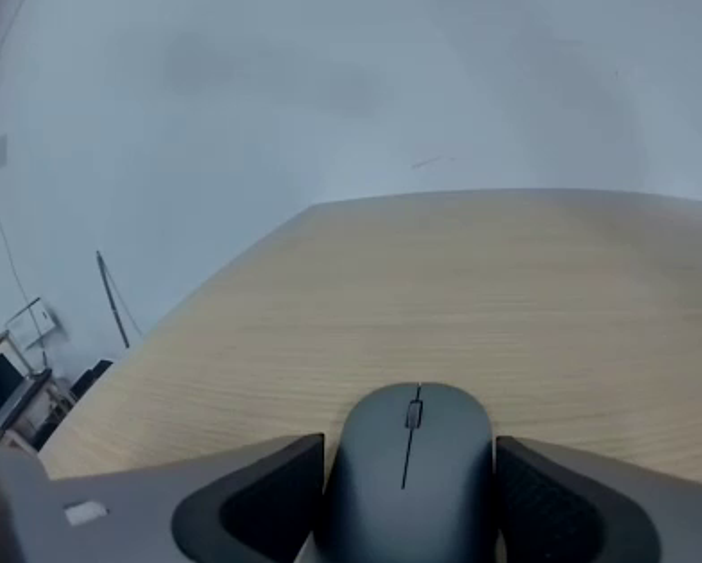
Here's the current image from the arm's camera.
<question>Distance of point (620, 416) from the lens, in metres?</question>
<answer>0.080</answer>
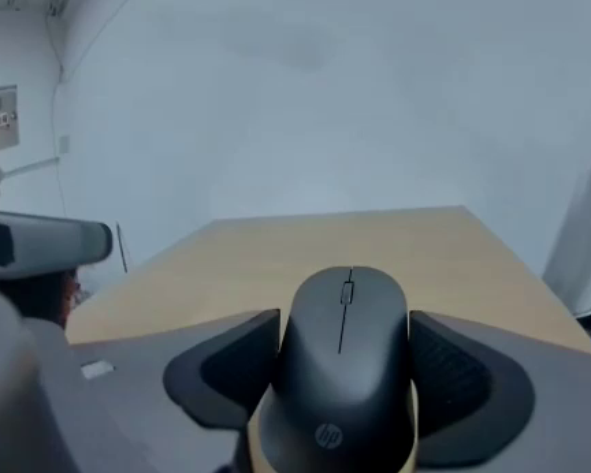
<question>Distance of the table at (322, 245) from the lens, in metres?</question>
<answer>0.515</answer>
